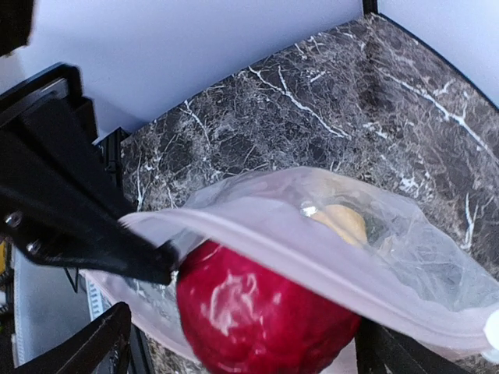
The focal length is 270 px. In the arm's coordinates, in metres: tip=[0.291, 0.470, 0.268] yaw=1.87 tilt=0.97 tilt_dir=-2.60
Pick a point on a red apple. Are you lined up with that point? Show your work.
Red apple: pixel (257, 312)
Going straight down, the gripper lands at: (243, 323)
Gap right in the image ~ 0.013 m
Gap up in the image ~ 0.004 m
Image right, in the arm's axes = (cos(yaw), sin(yaw)) = (cos(1.87), sin(1.87)) = (-0.295, 0.956)
Image up, in the arm's axes = (-sin(yaw), cos(yaw)) = (-0.956, -0.295)
Move = gap right * image right + gap up * image up = 0.013 * (-0.295, 0.956) + 0.004 * (-0.956, -0.295) = (-0.008, 0.011) m
Target = tip + move = (0.291, 0.470) + (-0.008, 0.011) = (0.283, 0.481) m
Distance to move = sqrt((-0.008)**2 + 0.011**2) = 0.014 m
Lined up (within 0.02 m)? 0.014 < 0.02, so yes
